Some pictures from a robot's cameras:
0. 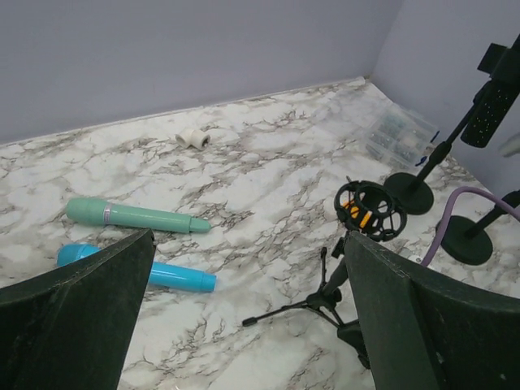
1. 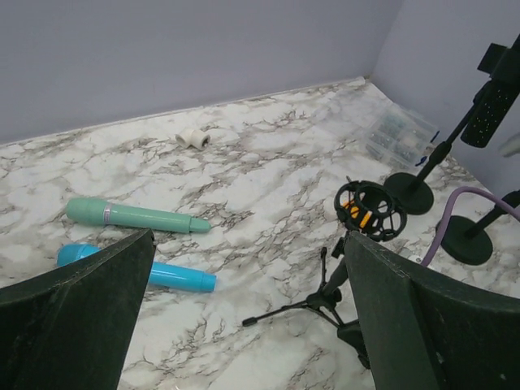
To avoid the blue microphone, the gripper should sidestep right.
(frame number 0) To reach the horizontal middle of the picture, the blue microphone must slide right.
